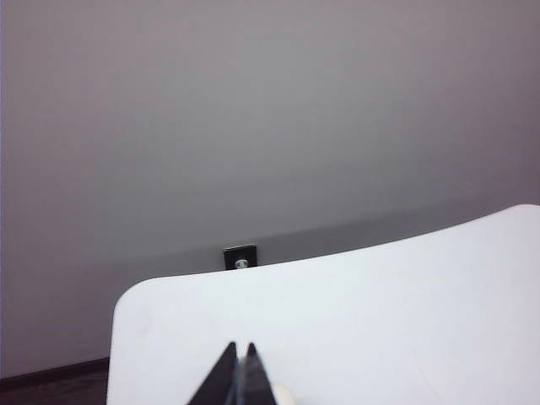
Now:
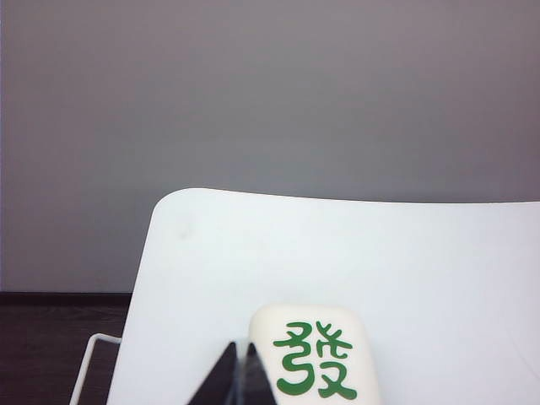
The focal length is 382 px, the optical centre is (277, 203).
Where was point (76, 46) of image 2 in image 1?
[20, 154]
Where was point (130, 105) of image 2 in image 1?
[81, 193]
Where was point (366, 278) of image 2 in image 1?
[303, 338]
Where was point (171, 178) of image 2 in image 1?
[132, 248]
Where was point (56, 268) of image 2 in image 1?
[37, 349]
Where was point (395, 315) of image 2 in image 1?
[327, 368]
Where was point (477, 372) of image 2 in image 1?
out of view
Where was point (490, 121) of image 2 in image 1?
[407, 147]
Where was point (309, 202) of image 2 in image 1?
[251, 273]
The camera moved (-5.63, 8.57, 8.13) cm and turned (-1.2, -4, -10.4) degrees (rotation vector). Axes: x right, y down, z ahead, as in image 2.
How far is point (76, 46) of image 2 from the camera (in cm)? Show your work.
In image 1: (20, 154)
Lens distortion: small
Without the rotation = (20, 154) rotated by (1.2, 4, 10.4) degrees = (69, 107)
Disparity in y = 107 - 46 = 61 px
Pixels from centre = 107 - 203 = -96 px
Depth = (focal length × move down - pixels from centre × move ahead) / disparity = (382 × 8.57 - (-96) × 8.13) / 61 = (3273.74 - (-780.48)) / 61 = 4054.22 / 61 = 66.5 cm
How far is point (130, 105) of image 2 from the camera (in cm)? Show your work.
In image 1: (81, 193)
Lens distortion: small
Without the rotation = (81, 193) rotated by (1.2, 4, 10.4) degrees = (119, 154)
Disparity in y = 154 - 105 = 49 px
Pixels from centre = 154 - 203 = -49 px
Depth = (focal length × move down - pixels from centre × move ahead) / disparity = (382 × 8.57 - (-49) × 8.13) / 49 = (3273.74 - (-398.37)) / 49 = 3672.11 / 49 = 74.9 cm
